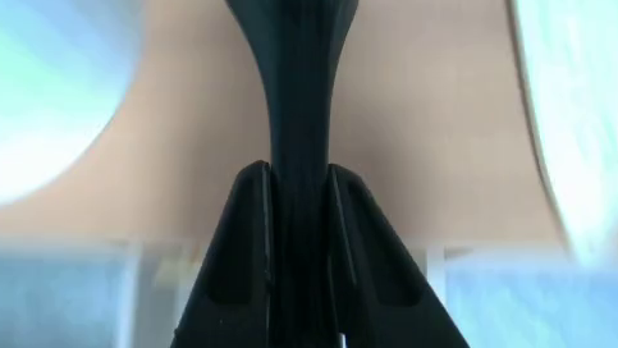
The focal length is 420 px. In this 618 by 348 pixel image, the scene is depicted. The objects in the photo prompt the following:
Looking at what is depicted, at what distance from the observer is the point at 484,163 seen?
205mm

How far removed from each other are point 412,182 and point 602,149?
3.25 inches

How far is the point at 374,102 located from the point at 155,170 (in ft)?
0.39

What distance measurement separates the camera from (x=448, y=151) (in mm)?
208

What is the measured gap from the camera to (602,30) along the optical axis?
216 mm

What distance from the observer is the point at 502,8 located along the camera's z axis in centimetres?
22.8

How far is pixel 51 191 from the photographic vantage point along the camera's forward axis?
213 millimetres

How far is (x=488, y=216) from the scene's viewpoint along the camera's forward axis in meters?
0.20

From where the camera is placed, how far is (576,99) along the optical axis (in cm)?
20.5

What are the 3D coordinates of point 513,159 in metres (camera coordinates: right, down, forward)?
(0.094, -0.007, 0.203)

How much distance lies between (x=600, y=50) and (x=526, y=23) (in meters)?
0.04

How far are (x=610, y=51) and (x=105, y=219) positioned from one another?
0.860 ft

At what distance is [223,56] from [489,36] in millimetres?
140

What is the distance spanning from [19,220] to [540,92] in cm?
27.3

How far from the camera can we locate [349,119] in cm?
21.8

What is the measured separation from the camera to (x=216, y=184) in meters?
0.21

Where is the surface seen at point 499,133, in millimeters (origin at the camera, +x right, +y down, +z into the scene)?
(90, -19, 208)

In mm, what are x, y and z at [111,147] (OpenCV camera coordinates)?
(-107, -14, 218)
